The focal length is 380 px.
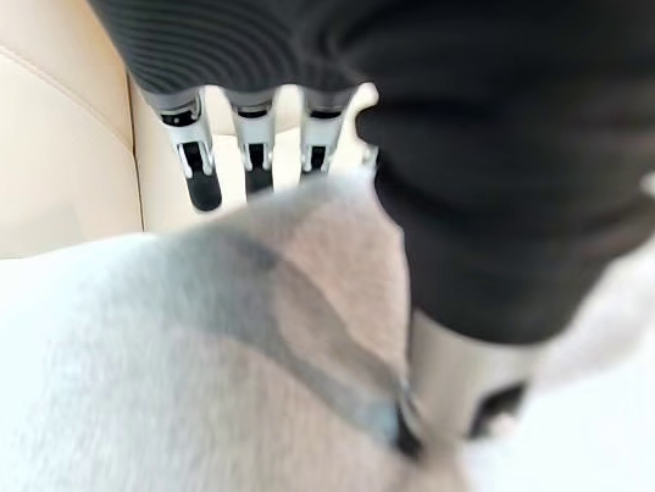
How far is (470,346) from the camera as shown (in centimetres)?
7.5

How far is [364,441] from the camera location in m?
0.104

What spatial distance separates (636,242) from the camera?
0.062 m

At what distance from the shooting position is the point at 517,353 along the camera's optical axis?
0.075 meters

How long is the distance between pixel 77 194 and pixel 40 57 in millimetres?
136

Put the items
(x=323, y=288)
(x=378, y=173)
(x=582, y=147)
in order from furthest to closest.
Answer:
1. (x=323, y=288)
2. (x=378, y=173)
3. (x=582, y=147)

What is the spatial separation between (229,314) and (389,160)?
8.1cm

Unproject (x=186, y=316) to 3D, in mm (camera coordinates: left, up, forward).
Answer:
(47, -24, 124)

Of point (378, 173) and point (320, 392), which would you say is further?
point (320, 392)

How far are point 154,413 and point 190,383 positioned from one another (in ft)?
0.040

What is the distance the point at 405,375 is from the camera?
0.359 ft

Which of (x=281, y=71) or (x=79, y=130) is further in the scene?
(x=79, y=130)

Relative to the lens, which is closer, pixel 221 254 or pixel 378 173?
pixel 378 173

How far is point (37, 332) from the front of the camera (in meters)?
0.113

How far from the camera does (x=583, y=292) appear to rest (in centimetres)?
6.8

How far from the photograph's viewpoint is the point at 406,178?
0.215 ft

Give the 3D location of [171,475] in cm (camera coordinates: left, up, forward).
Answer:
(4.1, -6.0, 9.6)

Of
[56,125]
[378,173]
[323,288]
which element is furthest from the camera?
[56,125]

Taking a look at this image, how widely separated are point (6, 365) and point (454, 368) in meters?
0.125

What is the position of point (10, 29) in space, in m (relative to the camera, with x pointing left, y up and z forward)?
(0.294, 0.200, 0.350)

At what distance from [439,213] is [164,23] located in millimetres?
61

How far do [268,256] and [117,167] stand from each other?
0.387 meters

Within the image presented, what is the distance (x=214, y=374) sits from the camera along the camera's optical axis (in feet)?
0.370
